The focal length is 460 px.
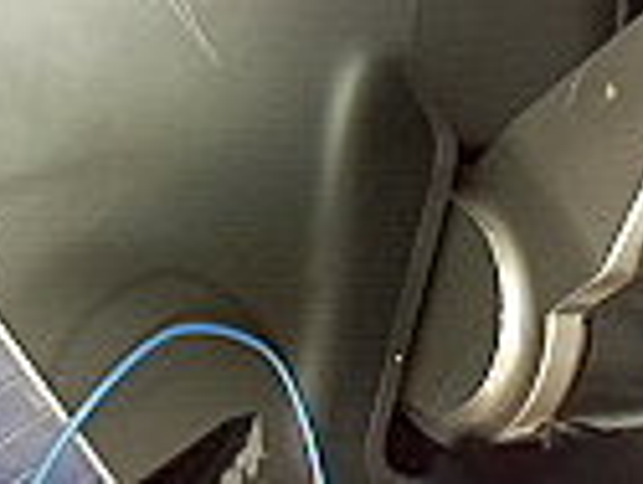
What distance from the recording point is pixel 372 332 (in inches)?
8.49

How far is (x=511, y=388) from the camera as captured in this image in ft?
0.56

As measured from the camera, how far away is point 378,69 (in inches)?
8.59

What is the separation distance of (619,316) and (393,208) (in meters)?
0.10

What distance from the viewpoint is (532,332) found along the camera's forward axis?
0.551ft

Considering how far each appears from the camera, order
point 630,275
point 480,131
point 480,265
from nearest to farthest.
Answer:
1. point 630,275
2. point 480,265
3. point 480,131

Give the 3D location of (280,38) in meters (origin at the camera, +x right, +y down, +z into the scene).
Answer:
(-0.018, -0.089, 0.203)

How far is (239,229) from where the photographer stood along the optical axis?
0.21 m

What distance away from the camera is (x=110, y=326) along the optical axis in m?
0.19

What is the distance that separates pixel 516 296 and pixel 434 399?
0.205ft

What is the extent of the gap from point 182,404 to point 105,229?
0.09 metres

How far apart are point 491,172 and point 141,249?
149 mm

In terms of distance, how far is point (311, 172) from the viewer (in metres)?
0.22

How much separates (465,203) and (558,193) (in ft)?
0.12

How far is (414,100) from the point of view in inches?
8.11

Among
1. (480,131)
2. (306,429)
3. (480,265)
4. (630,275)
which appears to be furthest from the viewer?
(480,131)

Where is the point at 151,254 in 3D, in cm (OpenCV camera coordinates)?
(-7.2, 0.6, 19.4)

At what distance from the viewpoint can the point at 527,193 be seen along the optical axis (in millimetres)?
177

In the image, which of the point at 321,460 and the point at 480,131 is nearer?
the point at 321,460

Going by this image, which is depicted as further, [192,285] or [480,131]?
[480,131]

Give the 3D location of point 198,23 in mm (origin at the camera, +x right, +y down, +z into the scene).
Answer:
(-50, -89, 189)

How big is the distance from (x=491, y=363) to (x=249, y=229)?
0.12 metres

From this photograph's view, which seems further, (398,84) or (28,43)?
(398,84)
